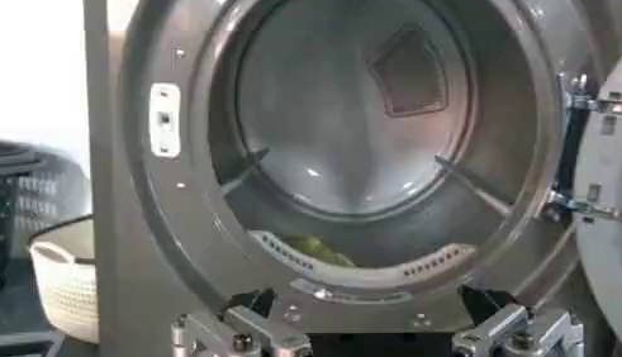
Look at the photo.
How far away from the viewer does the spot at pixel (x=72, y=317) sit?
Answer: Roughly 69 millimetres from the viewpoint.
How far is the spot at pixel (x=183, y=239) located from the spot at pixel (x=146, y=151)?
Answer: It's about 9 millimetres.
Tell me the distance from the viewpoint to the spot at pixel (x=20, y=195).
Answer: Close to 93 millimetres.
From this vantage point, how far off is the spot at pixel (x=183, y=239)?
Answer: Roughly 40 millimetres from the viewpoint.
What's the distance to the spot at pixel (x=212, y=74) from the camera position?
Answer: It's about 37 millimetres away.
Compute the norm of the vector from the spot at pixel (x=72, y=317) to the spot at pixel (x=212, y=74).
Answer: Approximately 53 millimetres.
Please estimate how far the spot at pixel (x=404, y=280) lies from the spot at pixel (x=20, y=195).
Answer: 88 millimetres
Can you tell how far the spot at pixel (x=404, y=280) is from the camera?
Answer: 41 millimetres, roughly.
